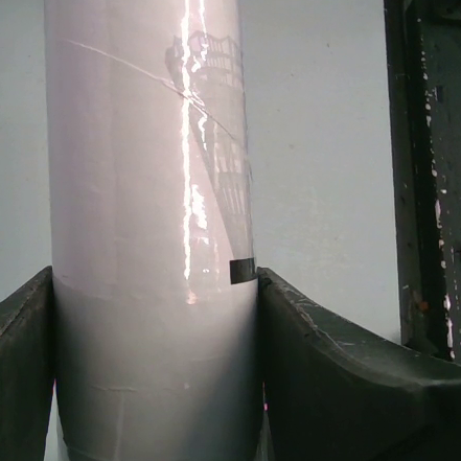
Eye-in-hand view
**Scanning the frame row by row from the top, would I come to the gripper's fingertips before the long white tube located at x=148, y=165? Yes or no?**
No

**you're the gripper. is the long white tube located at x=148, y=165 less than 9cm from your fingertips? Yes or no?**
Yes

